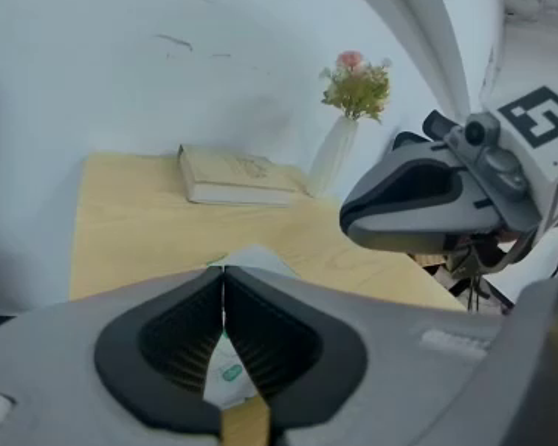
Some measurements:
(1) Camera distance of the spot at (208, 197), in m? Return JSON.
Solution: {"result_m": 0.372}
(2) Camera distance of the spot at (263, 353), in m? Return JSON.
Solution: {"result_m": 0.089}
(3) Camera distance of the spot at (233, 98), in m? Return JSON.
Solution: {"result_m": 0.446}
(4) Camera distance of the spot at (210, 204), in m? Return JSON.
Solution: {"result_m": 0.381}
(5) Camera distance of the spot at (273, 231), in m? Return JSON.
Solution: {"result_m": 0.402}
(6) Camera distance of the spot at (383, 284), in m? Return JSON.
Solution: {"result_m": 0.406}
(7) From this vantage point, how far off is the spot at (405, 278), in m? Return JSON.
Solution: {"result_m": 0.446}
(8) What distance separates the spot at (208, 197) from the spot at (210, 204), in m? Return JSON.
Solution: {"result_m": 0.015}
